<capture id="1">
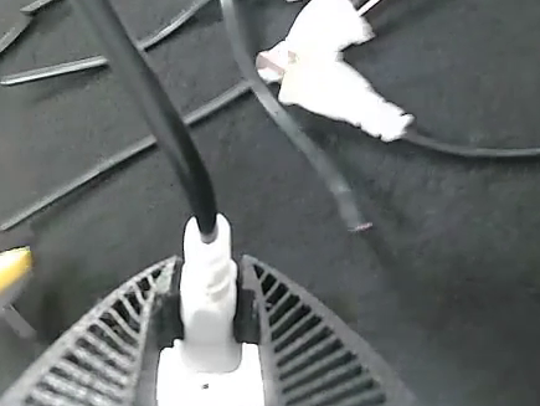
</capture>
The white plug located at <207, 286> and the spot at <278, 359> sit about 2.5 cm from each other.
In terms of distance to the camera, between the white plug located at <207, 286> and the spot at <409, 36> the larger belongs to the spot at <409, 36>.
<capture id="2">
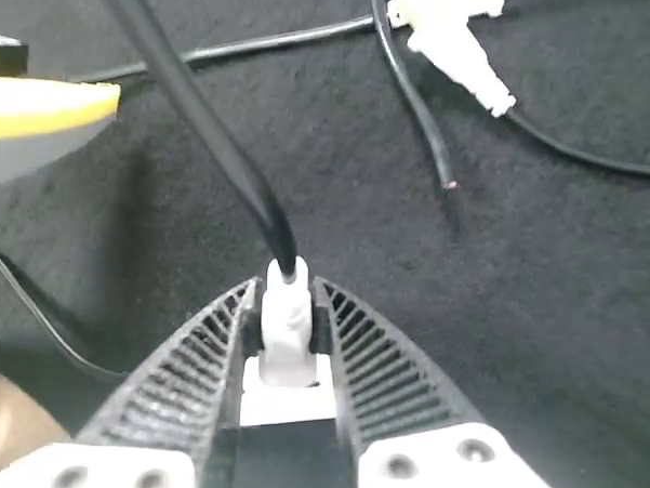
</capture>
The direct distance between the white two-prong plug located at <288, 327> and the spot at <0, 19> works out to 23.4 cm.
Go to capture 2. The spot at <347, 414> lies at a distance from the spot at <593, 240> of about 10.2 cm.
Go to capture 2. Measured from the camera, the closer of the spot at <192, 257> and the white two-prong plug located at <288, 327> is the white two-prong plug located at <288, 327>.
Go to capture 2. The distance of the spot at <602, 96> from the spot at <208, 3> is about 15.7 cm.
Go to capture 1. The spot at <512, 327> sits 15.2 cm from the camera.
